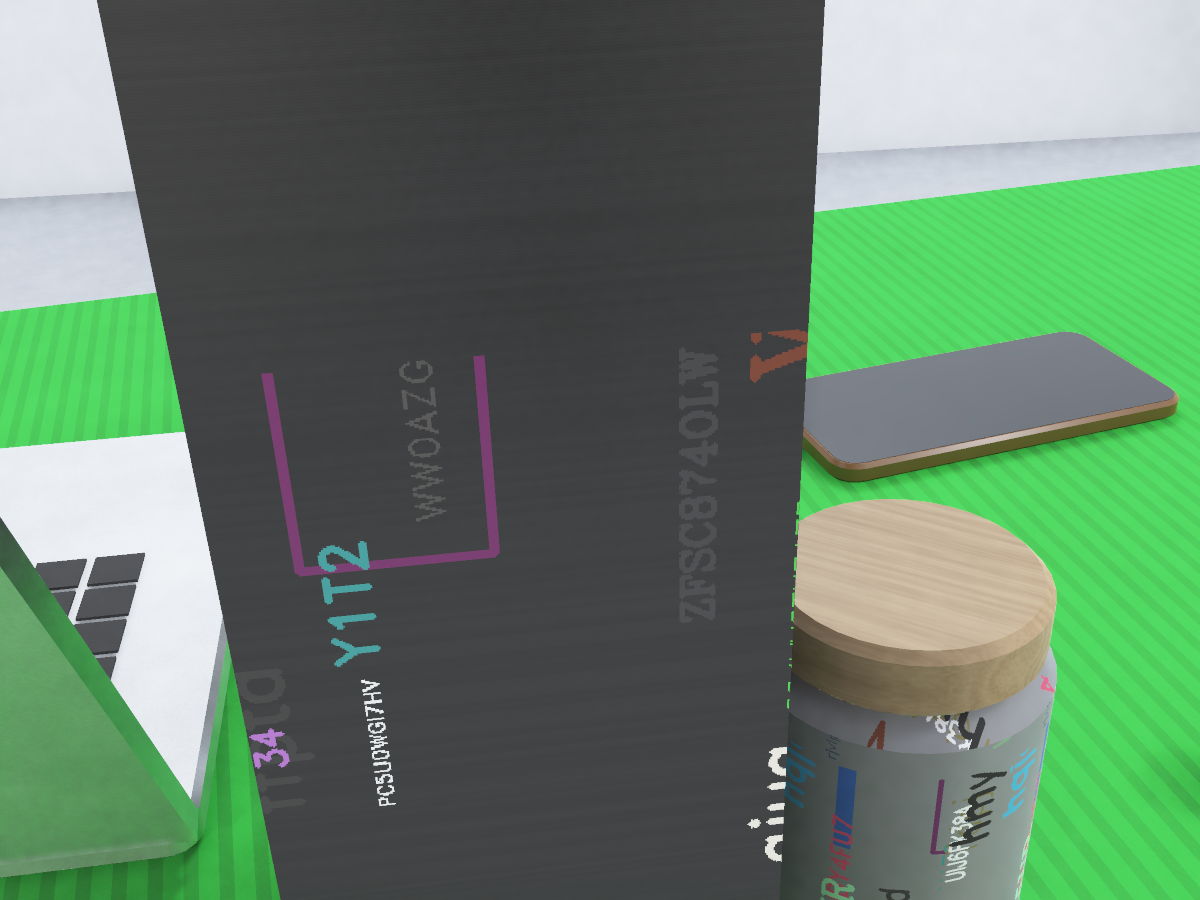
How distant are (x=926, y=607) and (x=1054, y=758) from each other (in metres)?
0.15

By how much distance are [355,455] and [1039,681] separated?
0.584ft

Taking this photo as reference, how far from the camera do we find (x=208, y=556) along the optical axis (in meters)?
0.45

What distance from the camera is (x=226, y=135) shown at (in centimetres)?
10.5

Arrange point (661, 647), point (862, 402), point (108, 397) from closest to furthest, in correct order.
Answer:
point (661, 647)
point (862, 402)
point (108, 397)

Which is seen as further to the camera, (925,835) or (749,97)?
(925,835)

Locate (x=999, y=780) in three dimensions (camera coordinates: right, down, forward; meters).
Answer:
(0.075, 0.062, 0.251)

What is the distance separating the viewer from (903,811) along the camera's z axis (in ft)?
0.82

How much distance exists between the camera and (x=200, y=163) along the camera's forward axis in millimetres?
105

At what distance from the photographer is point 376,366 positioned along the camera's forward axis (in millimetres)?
116

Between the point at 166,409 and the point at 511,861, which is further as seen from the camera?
the point at 166,409

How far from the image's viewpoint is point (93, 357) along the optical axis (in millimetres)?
622

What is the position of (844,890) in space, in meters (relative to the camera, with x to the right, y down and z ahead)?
(0.048, 0.087, 0.265)

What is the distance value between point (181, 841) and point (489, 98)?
0.29 metres

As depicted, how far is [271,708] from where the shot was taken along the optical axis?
0.13 m

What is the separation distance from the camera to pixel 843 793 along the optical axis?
25.3 cm

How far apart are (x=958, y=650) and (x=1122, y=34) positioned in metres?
3.28
